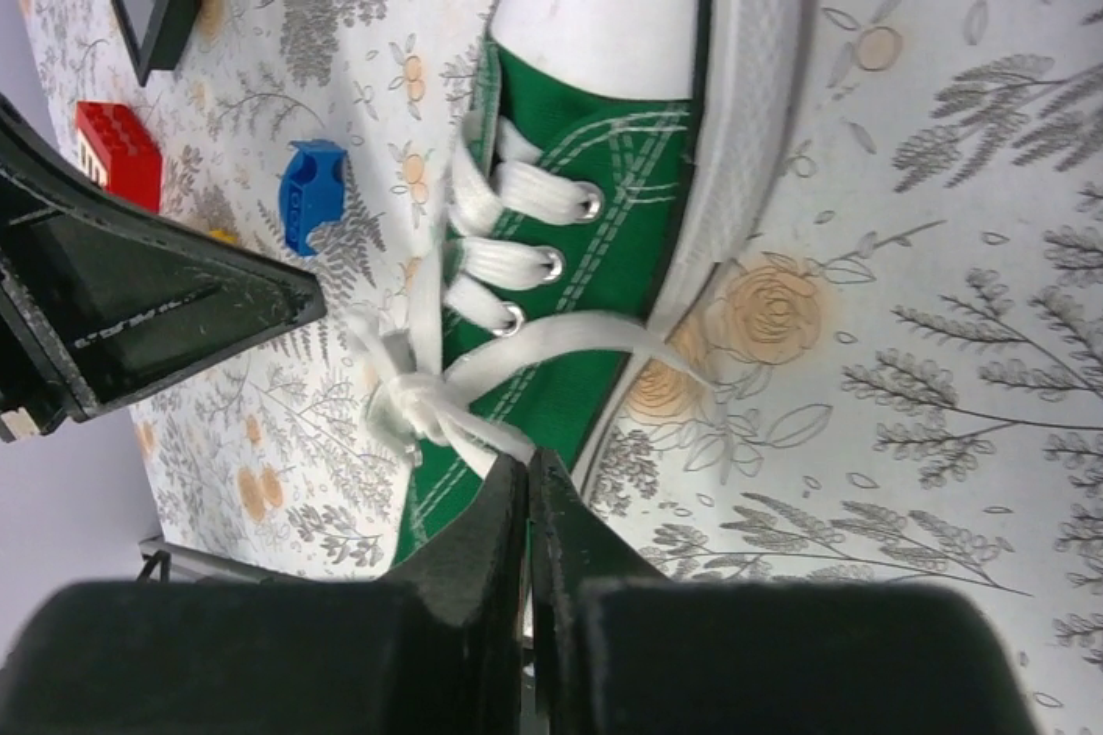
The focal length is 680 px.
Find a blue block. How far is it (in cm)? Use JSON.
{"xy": [314, 175], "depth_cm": 30.0}
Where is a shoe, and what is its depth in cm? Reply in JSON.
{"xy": [607, 188], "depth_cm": 15.5}
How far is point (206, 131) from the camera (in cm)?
39.5
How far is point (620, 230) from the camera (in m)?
0.160
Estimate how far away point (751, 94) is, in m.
0.144
